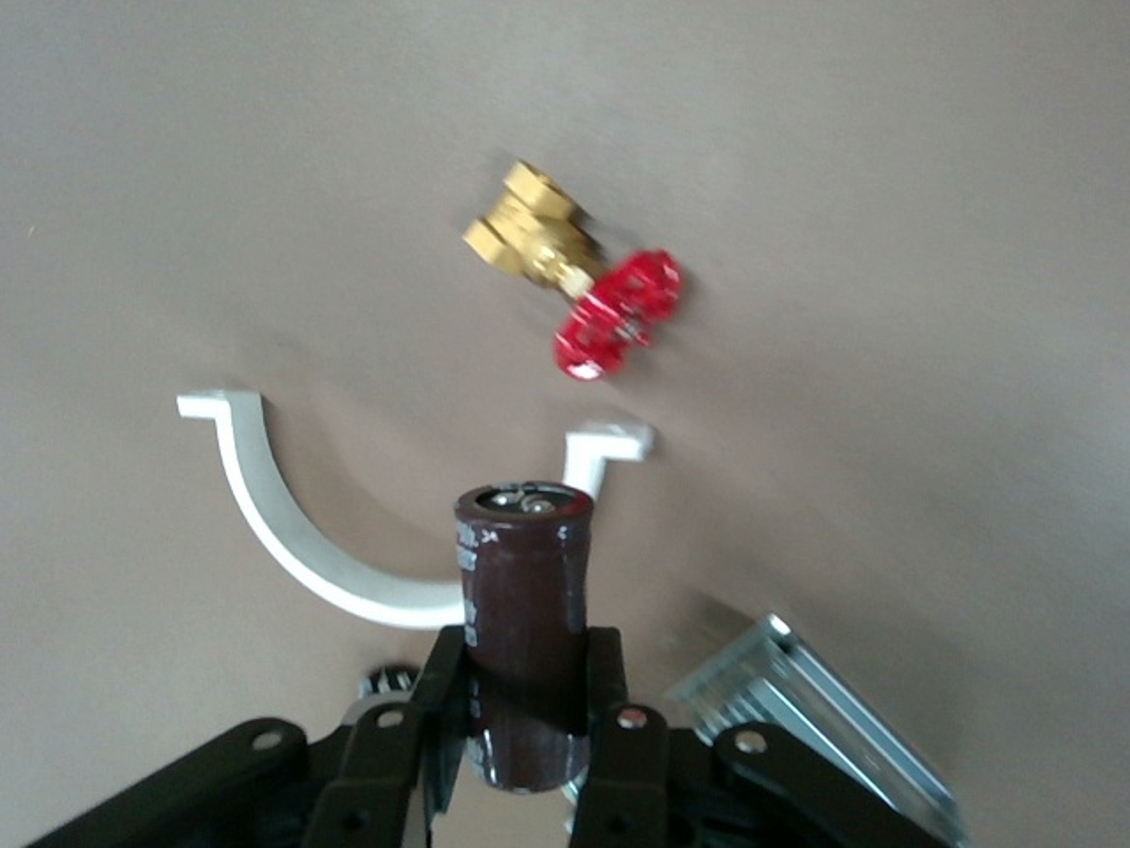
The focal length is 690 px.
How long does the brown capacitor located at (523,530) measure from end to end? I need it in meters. 0.065 m
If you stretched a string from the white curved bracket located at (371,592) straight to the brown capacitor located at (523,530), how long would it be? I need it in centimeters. 18.9 cm
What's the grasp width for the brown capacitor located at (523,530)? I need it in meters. 0.025 m
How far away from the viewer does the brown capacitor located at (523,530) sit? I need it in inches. 5.2 in
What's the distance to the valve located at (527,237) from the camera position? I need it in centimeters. 23.4 cm
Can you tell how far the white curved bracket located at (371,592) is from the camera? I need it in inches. 11.7 in
